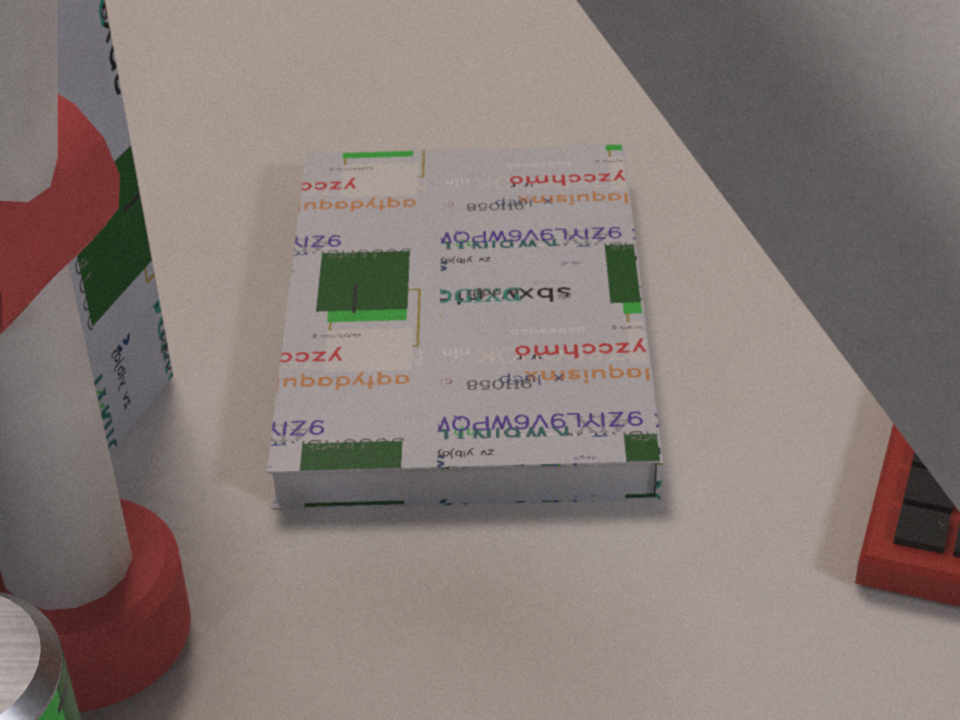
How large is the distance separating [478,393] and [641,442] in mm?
63

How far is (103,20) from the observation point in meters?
0.59

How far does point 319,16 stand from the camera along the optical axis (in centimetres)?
89.9

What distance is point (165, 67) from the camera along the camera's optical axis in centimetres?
86.5

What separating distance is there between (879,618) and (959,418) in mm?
415

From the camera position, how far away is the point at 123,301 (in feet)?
2.10

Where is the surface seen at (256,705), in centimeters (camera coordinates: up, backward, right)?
(-10.7, -56.3, -6.9)

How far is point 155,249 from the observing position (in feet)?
2.46

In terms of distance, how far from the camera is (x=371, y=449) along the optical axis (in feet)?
2.05

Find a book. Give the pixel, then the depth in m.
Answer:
(465, 333), 0.673 m

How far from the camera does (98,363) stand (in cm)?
63.3

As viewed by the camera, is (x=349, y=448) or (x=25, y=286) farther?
(x=349, y=448)

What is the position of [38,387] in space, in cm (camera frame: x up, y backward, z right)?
(-0.8, -49.7, -12.1)

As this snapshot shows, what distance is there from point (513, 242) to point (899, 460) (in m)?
0.18

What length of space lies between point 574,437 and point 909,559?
0.12m

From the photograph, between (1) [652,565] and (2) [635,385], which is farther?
(2) [635,385]

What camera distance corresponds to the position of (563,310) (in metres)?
0.68

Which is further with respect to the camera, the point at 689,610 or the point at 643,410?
the point at 643,410
